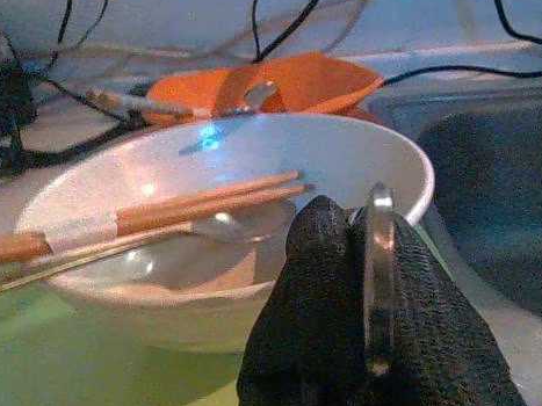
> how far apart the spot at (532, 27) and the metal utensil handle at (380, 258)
About 53.3 cm
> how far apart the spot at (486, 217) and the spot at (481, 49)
About 18.9 cm
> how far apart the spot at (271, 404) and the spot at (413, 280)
About 2.6 cm
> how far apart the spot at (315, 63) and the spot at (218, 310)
About 34.9 cm
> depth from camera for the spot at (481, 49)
About 50.0 cm
